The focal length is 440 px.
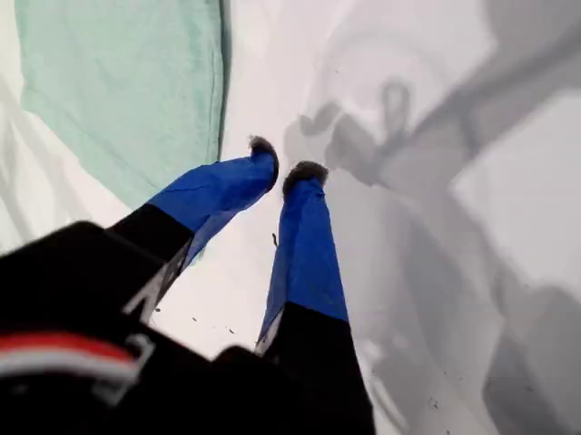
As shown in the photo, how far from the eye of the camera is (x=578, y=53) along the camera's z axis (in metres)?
0.116

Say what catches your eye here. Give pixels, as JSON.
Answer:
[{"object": "shirt", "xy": [127, 81]}]

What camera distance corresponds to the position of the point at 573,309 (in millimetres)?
139

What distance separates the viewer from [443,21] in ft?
0.440

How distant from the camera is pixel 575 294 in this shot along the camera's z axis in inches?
5.41

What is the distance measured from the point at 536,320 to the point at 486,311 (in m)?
0.016

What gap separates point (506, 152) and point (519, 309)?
0.176 ft

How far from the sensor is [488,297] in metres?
0.156

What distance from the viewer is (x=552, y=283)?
0.140 meters

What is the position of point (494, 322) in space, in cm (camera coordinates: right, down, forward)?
(7.2, 3.7, 15.7)

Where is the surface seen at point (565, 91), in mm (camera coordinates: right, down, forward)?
(75, -34, 121)

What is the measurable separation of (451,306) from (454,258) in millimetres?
20

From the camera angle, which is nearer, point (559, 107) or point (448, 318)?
point (559, 107)

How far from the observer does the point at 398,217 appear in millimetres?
168

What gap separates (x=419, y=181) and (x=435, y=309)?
2.01 inches

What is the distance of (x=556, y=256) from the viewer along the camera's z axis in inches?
5.39
